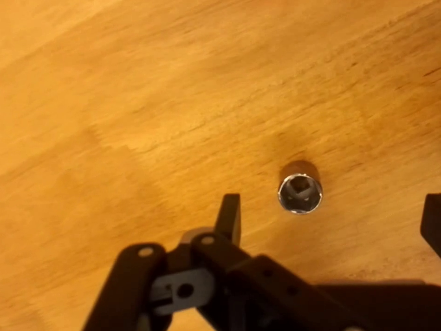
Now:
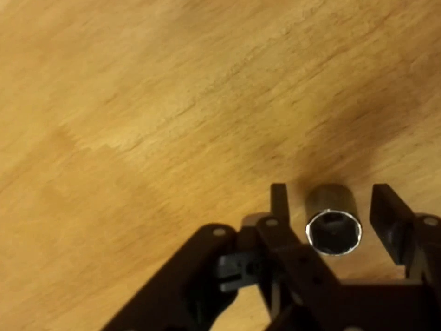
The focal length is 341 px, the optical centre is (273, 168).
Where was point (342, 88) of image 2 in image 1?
[318, 128]
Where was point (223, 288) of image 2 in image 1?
on the gripper
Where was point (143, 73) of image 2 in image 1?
[168, 95]
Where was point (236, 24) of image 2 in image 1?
[246, 71]
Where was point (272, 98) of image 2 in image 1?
[265, 128]
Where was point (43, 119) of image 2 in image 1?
[78, 118]
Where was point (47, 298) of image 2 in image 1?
[38, 273]
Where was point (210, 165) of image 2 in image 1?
[208, 173]
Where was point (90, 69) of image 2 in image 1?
[127, 85]
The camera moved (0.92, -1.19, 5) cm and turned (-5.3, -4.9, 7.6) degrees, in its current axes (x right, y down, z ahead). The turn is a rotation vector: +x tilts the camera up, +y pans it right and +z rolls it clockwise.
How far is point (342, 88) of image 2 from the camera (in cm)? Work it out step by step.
Same point in image 1: (318, 128)
Lens distortion: small
Without the rotation = (318, 128) rotated by (5.3, 4.9, -7.6) degrees = (341, 87)
Parallax in x = 341 - 342 = -1 px, too small to triangulate
Estimated depth ≈ 16.2 cm
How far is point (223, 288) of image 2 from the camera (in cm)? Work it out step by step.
Same point in image 1: it moves with the camera, so can't triangulate
Estimated depth ≈ 11.5 cm
